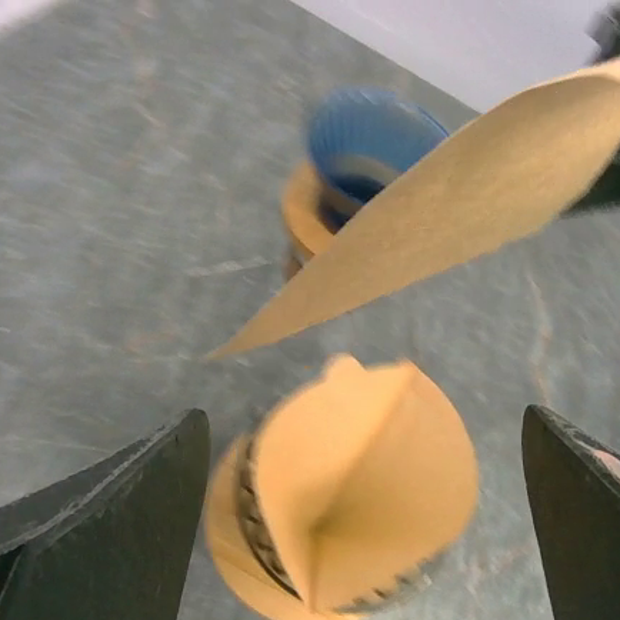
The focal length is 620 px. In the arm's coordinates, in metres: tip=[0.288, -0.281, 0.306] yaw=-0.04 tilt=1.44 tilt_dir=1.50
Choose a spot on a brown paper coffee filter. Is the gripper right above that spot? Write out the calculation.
Brown paper coffee filter: pixel (473, 210)
Going straight down, the gripper lands at: (287, 549)
Gap right in the image ≈ 0.017 m
Gap up in the image ≈ 0.040 m
Image right, in the arm's axes = (cos(yaw), sin(yaw)) = (cos(-0.04), sin(-0.04)) = (0.999, -0.040)
Image up, in the arm's axes = (-sin(yaw), cos(yaw)) = (0.040, 0.999)
Move = gap right * image right + gap up * image up = 0.017 * (0.999, -0.040) + 0.040 * (0.040, 0.999) = (0.019, 0.039) m
Goal = tip + move = (0.288, -0.281) + (0.019, 0.039) = (0.307, -0.242) m
Length of the move = sqrt(0.019^2 + 0.039^2) = 0.043 m
Lined up (within 0.02 m)? 0.043 >= 0.02, so no
